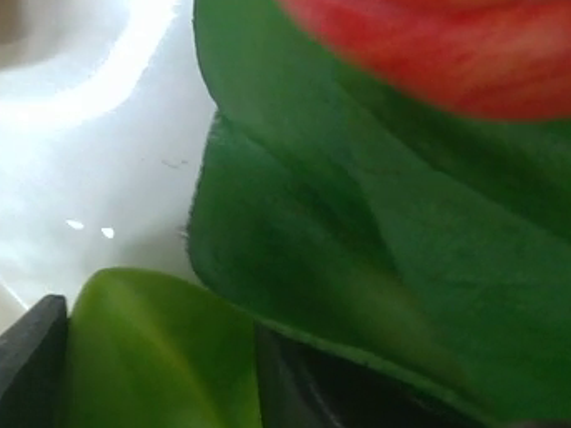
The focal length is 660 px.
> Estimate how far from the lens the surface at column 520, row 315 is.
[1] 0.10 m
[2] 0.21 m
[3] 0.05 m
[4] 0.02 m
1
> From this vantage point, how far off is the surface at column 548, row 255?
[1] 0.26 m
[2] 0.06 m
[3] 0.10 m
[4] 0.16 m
3
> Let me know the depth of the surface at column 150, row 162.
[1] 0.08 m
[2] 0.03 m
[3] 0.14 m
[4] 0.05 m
3
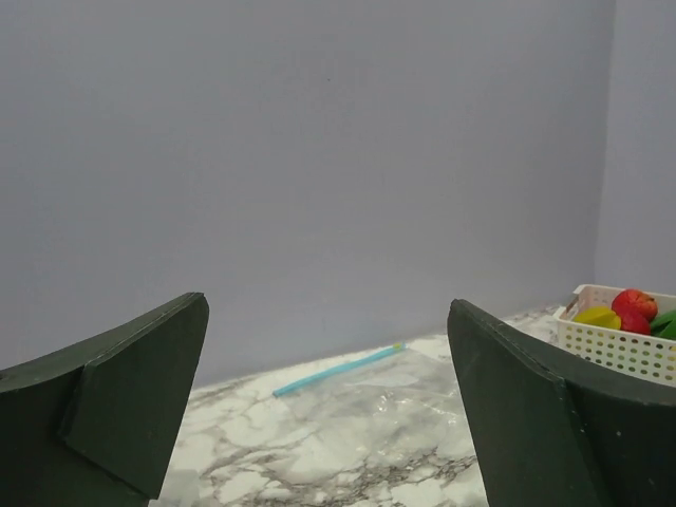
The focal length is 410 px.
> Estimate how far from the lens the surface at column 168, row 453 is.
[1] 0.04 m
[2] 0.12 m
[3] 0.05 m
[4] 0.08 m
2
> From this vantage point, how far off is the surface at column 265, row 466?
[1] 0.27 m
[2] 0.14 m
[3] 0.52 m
3
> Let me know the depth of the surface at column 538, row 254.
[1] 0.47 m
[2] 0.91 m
2
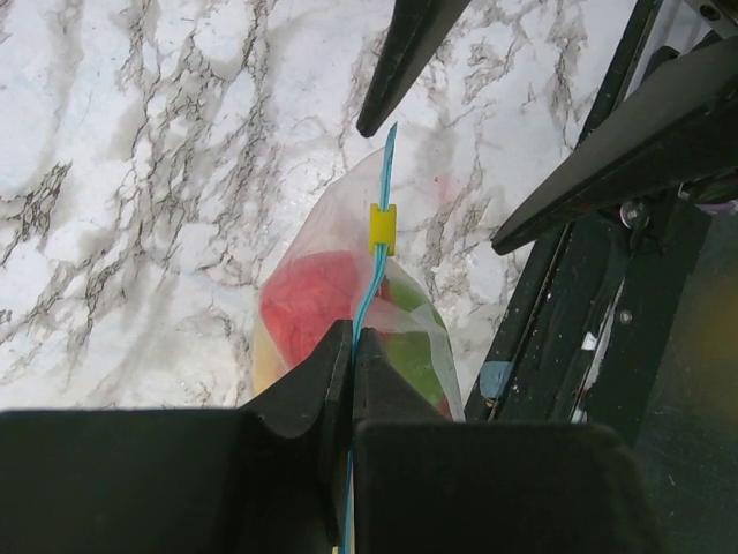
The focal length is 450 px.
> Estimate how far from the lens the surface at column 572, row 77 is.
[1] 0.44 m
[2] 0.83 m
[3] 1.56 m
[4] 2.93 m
1
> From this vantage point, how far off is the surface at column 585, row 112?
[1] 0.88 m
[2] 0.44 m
2
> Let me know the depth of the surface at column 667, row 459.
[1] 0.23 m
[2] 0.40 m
2
